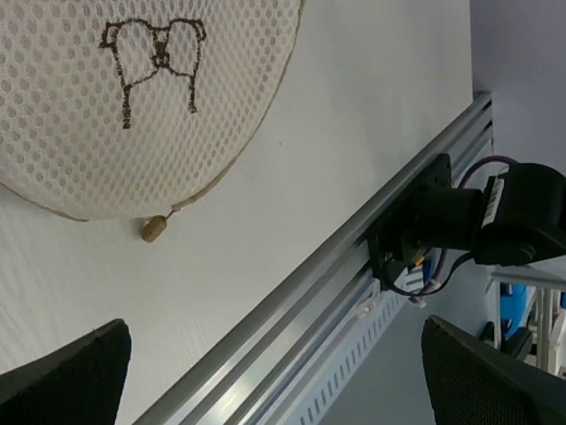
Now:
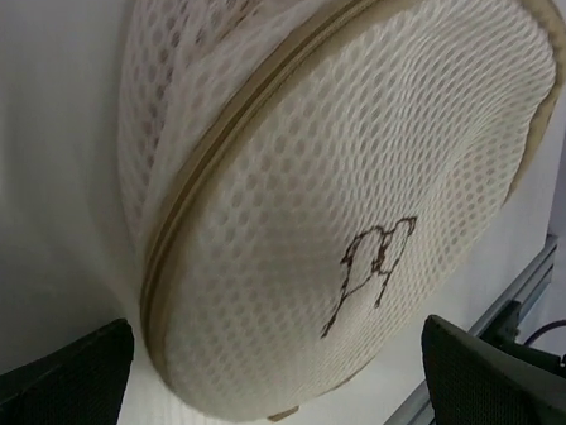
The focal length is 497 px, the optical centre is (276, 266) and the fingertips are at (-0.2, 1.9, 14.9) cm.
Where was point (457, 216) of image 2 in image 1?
[264, 33]
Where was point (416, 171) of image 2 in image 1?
out of view
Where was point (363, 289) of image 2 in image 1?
[152, 82]
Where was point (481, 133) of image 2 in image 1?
out of view
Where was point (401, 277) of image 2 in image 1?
[213, 84]
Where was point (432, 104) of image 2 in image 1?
out of view
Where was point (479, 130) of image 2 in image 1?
out of view
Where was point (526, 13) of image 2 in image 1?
out of view
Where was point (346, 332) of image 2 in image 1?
[161, 130]
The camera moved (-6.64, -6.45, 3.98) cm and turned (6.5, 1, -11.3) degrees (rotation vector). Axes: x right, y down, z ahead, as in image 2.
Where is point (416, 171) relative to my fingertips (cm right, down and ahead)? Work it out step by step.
In image 1: out of view, so can't triangulate
Depth by eye ≈ 14.9 cm
Right of the camera = (x − centre x) × depth ÷ focal length = (416 − 276) × 14.9 ÷ 497 = 4.2 cm
Down from the camera = (y − centre y) × depth ÷ focal length = (171 − 266) × 14.9 ÷ 497 = -2.8 cm
From the fingertips = (right, down, depth) − fingertips = (4.2, -2.8, 14.9) − (-0.2, 1.9, 14.9) = (4.4, -4.7, 0.0) cm
Between the fingers? no
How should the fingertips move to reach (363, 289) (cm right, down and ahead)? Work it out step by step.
In image 1: (152, 82)
Lens distortion: small
Corrected for the turn = (152, 82) rotated by (-6.5, -1, 11.3) degrees = (179, 122)
Shift in x = 179 − 363 = -184 px
Pixels from centre = 179 − 276 = -97 px
Depth = (focal length × move right − pixels from centre × move ahead) ÷ shift = (497 × (-6.64) − (-97) × 3.98) ÷ (-184) = (-3300.08 − (-386.06)) ÷ (-184) = -2914.02 ÷ (-184) = 15.8 cm
Right of the camera = (x − centre x) × depth ÷ focal length = (363 − 276) × 15.8 ÷ 497 = 2.8 cm
Down from the camera = (y − centre y) × depth ÷ focal length = (289 − 266) × 15.8 ÷ 497 = 0.7 cm
From the fingertips = (right, down, depth) − fingertips = (2.8, 0.7, 15.8) − (-0.2, 1.9, 14.9) = (3.0, -1.2, 0.9) cm
Between the fingers? maybe
